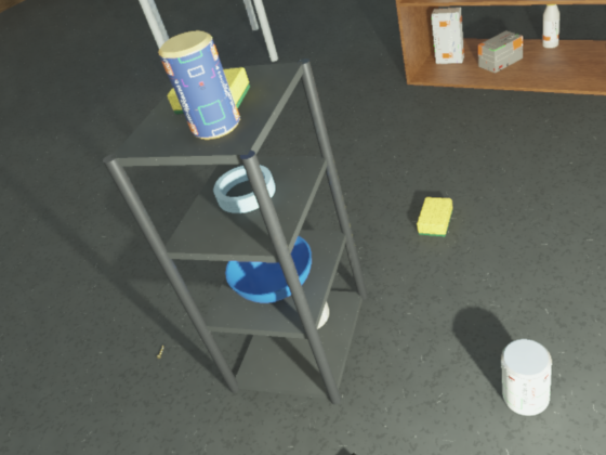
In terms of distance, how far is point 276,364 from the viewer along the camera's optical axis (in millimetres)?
1118

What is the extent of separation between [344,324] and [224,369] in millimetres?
249

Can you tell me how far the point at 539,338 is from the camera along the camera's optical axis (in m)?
1.03

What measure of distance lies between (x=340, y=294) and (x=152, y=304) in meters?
0.45

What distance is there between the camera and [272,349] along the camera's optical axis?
1.15 m

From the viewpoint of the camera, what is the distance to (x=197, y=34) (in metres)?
0.70

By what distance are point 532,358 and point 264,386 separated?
0.48m

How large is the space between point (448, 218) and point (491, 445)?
1.762ft

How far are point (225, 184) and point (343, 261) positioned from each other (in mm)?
433

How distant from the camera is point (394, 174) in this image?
1.50 metres

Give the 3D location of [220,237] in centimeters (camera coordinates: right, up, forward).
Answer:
(-12.5, -1.5, 87.9)

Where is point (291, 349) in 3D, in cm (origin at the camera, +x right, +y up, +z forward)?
(-2.2, -23.7, 113.6)

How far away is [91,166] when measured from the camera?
1912mm

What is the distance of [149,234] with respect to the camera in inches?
33.50

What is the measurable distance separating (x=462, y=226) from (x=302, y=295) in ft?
1.89

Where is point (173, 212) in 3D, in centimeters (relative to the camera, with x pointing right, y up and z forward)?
(-35.5, 4.1, 160.3)

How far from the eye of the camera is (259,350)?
1154mm

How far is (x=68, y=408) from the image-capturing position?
1.18 meters
